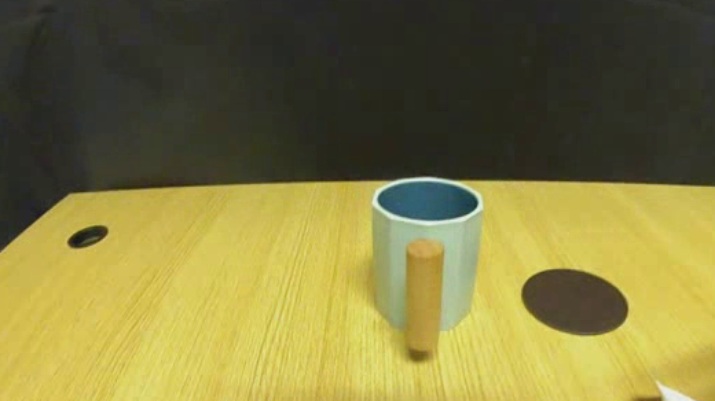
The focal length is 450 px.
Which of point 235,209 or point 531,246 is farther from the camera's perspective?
point 235,209

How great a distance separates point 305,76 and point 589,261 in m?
0.390

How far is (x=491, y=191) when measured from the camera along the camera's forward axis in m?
0.544

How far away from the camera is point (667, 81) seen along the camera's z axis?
0.446 meters

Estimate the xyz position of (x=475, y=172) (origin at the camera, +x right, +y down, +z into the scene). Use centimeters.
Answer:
(15.0, -4.3, 55.1)

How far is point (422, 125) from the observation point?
1.707 ft

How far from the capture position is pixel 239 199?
21.86 inches

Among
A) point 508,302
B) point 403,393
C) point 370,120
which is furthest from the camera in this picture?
point 370,120

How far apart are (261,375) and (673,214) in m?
0.528

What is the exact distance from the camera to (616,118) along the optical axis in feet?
1.603

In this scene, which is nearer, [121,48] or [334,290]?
[334,290]

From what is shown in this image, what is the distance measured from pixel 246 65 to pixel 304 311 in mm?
325

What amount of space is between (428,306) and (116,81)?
0.511 m

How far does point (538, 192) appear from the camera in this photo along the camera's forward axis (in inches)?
21.24

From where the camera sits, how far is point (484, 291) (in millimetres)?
371

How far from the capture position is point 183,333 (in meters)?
0.340

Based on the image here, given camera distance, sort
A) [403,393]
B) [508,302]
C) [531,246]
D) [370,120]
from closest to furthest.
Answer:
[403,393], [508,302], [531,246], [370,120]

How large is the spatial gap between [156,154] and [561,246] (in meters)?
0.528

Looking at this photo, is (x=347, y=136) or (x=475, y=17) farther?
(x=347, y=136)

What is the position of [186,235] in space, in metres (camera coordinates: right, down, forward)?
(-0.203, 0.041, 0.490)

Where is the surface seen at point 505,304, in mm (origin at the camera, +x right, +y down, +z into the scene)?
(126, 101, 352)

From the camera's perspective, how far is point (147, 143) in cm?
55.2

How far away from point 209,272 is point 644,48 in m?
0.575
